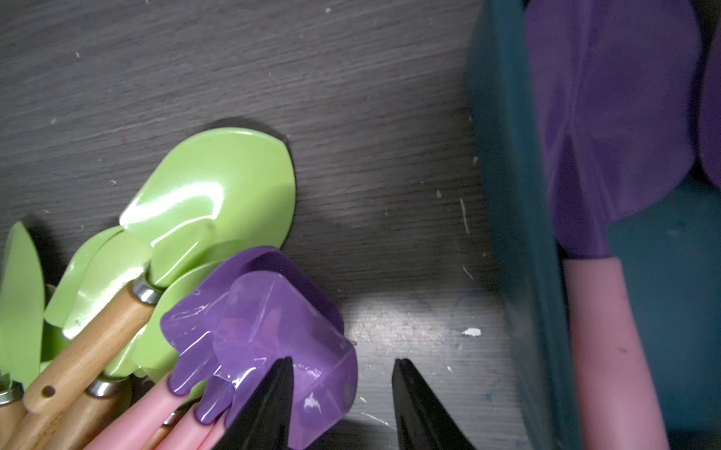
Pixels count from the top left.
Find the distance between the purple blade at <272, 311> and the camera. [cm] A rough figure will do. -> Approx. 10 centimeters
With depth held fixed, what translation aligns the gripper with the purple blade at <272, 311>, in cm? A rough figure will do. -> Left: 3 centimeters / up: 1 centimeter
